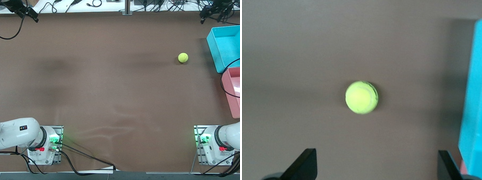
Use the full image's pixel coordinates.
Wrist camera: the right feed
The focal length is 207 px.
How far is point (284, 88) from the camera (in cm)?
47.3
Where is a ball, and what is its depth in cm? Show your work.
Pixel: (360, 97)
Endpoints: (362, 81), (362, 114)
Apparent size = 114 − 81 = 33 px
Actual size ≈ 6.9 cm
Depth = focal length × actual size ÷ apparent size = 207 × 6.9 ÷ 33 = 43.3 cm
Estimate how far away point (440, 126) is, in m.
0.488
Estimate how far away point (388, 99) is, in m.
0.475
